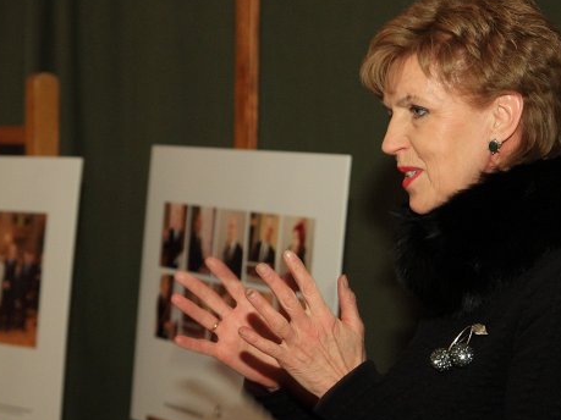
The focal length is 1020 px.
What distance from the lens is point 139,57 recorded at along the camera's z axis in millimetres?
3134

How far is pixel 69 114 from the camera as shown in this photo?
3296 millimetres

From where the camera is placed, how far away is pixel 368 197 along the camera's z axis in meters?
2.61

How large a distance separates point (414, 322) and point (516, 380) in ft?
4.36

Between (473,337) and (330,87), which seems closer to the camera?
(473,337)

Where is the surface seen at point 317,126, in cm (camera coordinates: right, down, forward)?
(10, -22, 272)

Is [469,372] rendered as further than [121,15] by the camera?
No

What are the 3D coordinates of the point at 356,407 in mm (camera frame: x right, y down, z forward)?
(92, 239, 1227)

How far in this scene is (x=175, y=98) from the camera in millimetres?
3053

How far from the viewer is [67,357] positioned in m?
3.35

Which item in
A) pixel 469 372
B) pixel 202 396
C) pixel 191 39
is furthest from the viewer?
pixel 191 39

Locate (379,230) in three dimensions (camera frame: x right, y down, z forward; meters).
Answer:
(0.25, 0.05, 2.60)

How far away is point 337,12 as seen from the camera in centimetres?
266

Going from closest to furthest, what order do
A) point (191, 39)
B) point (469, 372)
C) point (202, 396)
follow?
point (469, 372) < point (202, 396) < point (191, 39)

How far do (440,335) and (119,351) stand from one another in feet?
6.45

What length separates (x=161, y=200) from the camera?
271cm

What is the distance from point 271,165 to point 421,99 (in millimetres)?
980

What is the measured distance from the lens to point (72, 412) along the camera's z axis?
332 cm

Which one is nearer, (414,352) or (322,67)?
(414,352)

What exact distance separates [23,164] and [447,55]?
1750 mm

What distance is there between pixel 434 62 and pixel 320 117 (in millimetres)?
1265

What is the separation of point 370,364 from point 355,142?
142 cm

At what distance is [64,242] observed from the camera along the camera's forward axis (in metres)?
2.81
